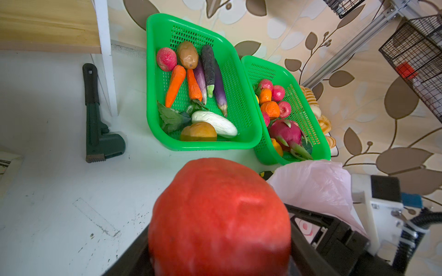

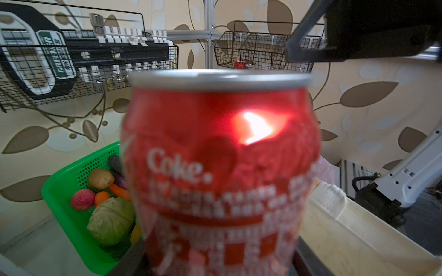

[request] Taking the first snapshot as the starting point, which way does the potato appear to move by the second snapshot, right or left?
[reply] left
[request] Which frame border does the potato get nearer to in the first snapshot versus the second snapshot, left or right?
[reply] right
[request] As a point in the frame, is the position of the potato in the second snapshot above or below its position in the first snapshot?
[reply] below
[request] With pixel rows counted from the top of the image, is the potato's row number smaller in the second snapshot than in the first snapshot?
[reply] no
